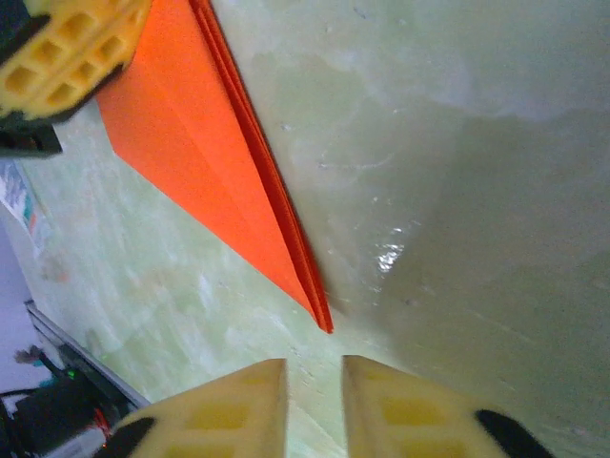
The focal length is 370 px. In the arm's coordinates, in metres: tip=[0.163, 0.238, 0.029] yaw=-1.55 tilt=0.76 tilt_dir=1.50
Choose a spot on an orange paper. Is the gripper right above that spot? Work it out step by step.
Orange paper: at (178, 114)
Spot straight below the gripper: (359, 339)
Gap right in the picture ~ -0.074 m
Gap up in the picture ~ 0.061 m
Picture right, in the arm's axes = (cos(yaw), sin(yaw)) = (cos(-1.55), sin(-1.55)) = (0.021, -1.000)
Picture up, in the arm's axes = (-sin(yaw), cos(yaw)) = (1.000, 0.021)
Move = gap right * picture right + gap up * picture up = -0.074 * (0.021, -1.000) + 0.061 * (1.000, 0.021) = (0.059, 0.075) m
New position = tip + move = (0.163, 0.238) + (0.059, 0.075) = (0.222, 0.313) m
Length of the move = sqrt(0.059**2 + 0.075**2) = 0.095 m
Lined up (within 0.02 m)? 0.095 >= 0.02, so no
